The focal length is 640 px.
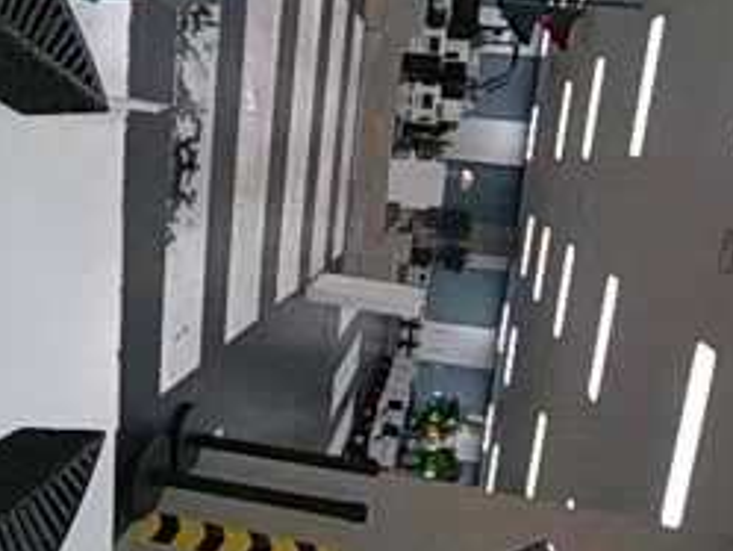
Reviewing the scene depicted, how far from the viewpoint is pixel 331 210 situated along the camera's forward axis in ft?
18.49

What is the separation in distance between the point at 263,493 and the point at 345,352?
17.754 ft

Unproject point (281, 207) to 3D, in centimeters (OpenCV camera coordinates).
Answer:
(-54.1, -42.7, 400.3)

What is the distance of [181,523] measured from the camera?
2.50 meters

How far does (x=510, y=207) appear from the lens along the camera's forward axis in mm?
14245

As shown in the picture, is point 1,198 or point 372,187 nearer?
point 1,198

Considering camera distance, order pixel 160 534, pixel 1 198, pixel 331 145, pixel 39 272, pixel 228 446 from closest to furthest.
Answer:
pixel 1 198
pixel 39 272
pixel 160 534
pixel 228 446
pixel 331 145

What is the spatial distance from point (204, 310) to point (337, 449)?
5.60 m

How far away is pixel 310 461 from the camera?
277.4 centimetres

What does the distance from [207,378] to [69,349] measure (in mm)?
2611

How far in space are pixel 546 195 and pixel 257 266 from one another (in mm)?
8576

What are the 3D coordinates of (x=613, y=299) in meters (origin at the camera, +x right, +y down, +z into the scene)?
(2.361, 0.226, 6.258)

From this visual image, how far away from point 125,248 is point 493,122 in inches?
506.22

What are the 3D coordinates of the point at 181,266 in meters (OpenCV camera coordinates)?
(-0.765, -0.036, 2.592)

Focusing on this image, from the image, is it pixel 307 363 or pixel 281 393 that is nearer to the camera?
pixel 281 393

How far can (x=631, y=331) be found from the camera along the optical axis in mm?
5594

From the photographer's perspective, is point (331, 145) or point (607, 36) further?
point (607, 36)

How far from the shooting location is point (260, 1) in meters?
3.11

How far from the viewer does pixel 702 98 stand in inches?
182.80

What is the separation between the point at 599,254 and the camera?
23.189ft

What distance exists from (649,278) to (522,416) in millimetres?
5579

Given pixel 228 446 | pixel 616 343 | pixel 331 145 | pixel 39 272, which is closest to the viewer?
pixel 39 272

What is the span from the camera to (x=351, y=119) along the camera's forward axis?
6.05 meters
